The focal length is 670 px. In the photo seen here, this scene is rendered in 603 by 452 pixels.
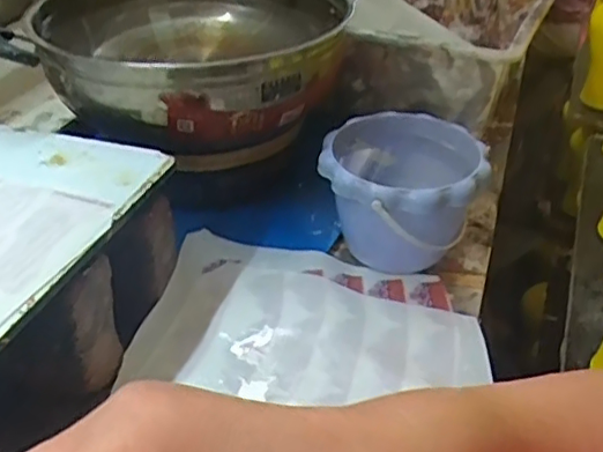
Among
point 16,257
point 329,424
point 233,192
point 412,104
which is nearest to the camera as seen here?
point 329,424

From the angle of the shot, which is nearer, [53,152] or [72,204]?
[72,204]

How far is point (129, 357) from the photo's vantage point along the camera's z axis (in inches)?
22.81

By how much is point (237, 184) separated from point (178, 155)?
103 millimetres

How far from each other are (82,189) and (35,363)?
5.54 inches

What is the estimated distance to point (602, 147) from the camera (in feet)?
3.94

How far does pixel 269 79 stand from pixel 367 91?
391 millimetres

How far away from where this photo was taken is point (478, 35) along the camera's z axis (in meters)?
1.36

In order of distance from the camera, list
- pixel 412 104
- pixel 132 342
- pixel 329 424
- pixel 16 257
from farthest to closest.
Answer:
pixel 412 104, pixel 132 342, pixel 16 257, pixel 329 424

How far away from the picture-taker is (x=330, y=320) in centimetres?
61.6

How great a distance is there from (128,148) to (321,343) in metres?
0.24

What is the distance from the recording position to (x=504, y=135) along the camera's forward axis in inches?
40.52

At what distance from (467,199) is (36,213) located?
374 mm

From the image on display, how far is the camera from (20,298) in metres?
0.45

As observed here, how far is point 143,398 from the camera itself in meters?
0.19

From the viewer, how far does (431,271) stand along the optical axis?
69.9 cm

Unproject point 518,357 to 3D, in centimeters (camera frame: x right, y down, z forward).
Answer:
(37.5, 22.8, 115.5)

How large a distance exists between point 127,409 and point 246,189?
0.59m

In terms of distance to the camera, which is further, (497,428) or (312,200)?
(312,200)

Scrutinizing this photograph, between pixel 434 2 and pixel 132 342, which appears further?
pixel 434 2

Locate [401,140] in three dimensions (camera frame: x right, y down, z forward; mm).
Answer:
(112, -96, 746)

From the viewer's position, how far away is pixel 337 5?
0.77 metres

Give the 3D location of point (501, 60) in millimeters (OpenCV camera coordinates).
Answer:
(275, -227, 904)
